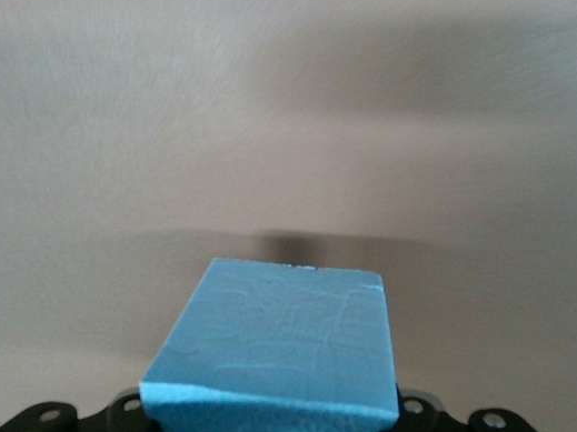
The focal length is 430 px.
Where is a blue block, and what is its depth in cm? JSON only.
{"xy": [268, 383], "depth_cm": 10.5}
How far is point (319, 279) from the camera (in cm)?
14.4
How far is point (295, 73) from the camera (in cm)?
15.6
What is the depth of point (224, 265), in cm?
14.7
